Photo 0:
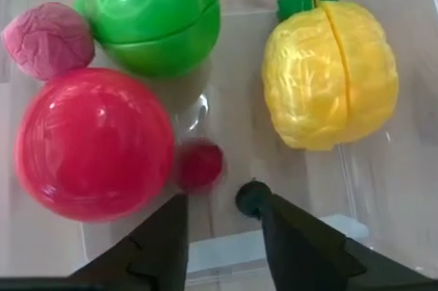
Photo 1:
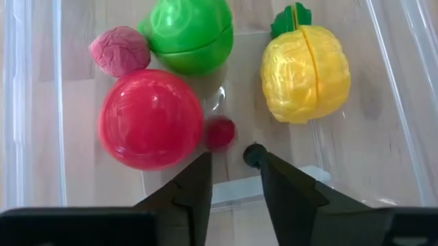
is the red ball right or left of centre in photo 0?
Left.
